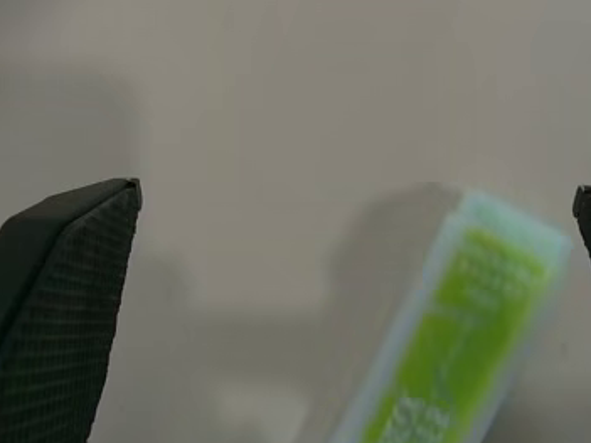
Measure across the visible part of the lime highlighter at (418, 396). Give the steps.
Actual size ~ 2.2 cm
Opposite edges: (370, 371), (485, 431)
Size in the image = sqrt((485 - 370)**2 + (431 - 371)**2) = 130 px
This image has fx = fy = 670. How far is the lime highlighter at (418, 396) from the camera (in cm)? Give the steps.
Distance from the camera = focal length * actual size / size in the image = 670 * 2.2 / 130 = 11.3 cm
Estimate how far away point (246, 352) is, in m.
0.13
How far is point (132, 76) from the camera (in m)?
0.14
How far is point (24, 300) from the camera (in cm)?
6.5
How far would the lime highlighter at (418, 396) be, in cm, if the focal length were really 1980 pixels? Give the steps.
Distance from the camera = focal length * actual size / size in the image = 1980 * 2.2 / 130 = 33.5 cm
